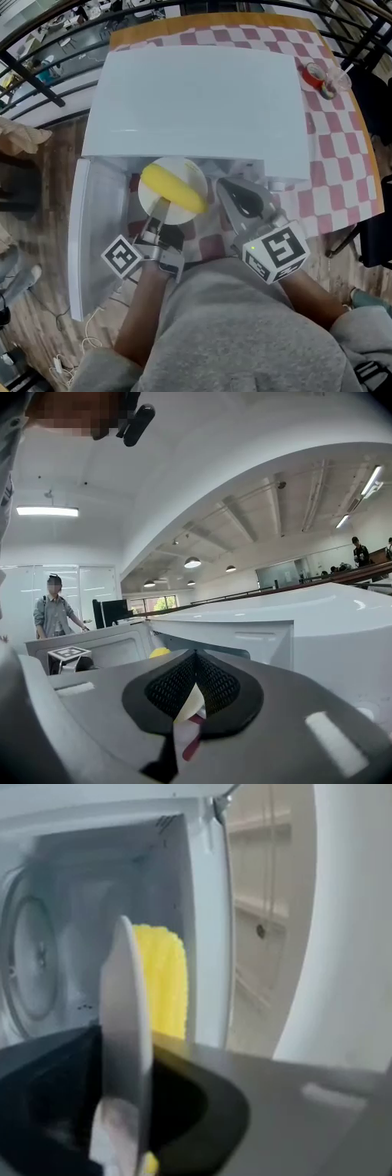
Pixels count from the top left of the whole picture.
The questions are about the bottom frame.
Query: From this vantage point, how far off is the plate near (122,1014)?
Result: 96 mm
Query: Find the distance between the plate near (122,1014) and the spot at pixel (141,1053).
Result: 20 mm
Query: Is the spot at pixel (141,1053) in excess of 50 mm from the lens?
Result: Yes
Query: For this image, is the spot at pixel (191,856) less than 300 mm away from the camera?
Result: Yes
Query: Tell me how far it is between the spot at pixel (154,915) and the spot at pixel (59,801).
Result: 266 mm
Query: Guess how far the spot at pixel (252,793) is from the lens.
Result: 2748 mm
